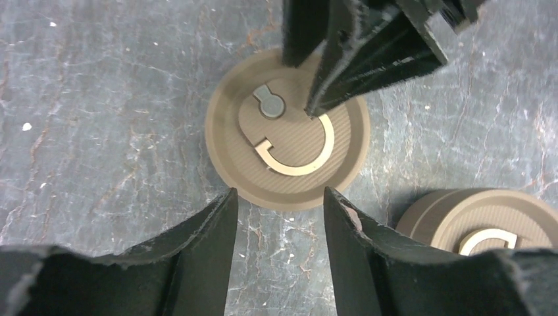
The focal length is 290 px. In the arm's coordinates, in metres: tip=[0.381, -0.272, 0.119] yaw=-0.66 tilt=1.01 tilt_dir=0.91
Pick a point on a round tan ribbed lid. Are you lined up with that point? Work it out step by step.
Round tan ribbed lid: pixel (283, 154)
Spot straight below the gripper: (281, 194)
Gap right in the image ≈ 0.002 m
Gap up in the image ≈ 0.028 m
Image right, in the arm's axes = (cos(yaw), sin(yaw)) = (cos(-0.66), sin(-0.66)) = (0.790, -0.613)
Image up, in the arm's axes = (-sin(yaw), cos(yaw)) = (0.613, 0.790)
Move = gap right × image right + gap up × image up = 0.002 × (0.790, -0.613) + 0.028 × (0.613, 0.790) = (0.019, 0.021) m
New position = tip + move = (0.381, -0.272) + (0.019, 0.021) = (0.400, -0.251) m
Distance to move = √(0.019² + 0.021²) = 0.028 m
Lined up (within 0.02 m)? 0.028 ≥ 0.02, so no
